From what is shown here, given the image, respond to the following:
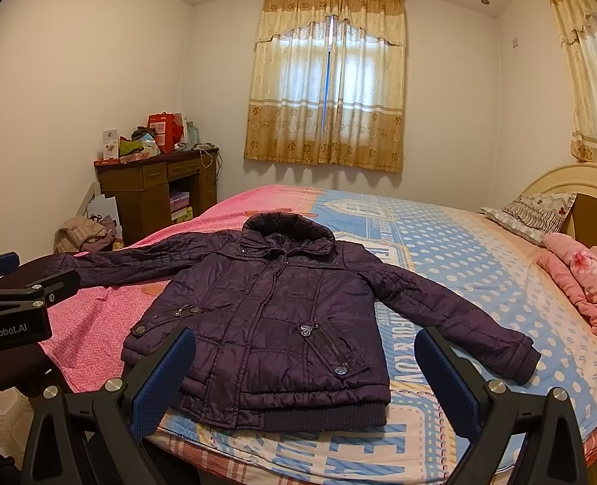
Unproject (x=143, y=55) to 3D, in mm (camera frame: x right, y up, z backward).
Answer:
(-1442, 1758, -1680)

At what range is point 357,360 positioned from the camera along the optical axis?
12.25 inches

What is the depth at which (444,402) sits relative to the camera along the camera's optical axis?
8.2 centimetres

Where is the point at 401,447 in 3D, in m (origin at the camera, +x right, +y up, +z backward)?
(0.114, -0.227, -0.212)

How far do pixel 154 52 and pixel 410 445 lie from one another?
3.033 metres

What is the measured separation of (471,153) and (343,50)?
1.489 m

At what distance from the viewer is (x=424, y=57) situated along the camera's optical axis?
5.808ft

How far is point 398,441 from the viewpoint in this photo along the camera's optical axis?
221mm

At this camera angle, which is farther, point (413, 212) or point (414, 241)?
point (413, 212)

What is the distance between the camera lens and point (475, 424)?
57 millimetres

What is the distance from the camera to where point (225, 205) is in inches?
42.62

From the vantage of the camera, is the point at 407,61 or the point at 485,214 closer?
the point at 485,214

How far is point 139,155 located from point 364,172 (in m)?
1.844

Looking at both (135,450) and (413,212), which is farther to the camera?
(413,212)

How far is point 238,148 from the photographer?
8.066 feet

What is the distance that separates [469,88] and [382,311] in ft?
8.040

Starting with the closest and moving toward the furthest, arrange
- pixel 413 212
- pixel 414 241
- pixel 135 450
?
pixel 135 450 → pixel 414 241 → pixel 413 212

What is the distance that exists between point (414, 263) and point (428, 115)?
6.354ft

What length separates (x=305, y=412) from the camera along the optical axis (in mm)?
248

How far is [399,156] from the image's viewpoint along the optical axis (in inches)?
83.60

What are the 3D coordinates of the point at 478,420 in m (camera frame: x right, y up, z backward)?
(0.059, -0.058, -0.057)

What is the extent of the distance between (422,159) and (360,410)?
2330mm

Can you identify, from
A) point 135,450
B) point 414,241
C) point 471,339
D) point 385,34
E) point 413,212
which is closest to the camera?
point 135,450
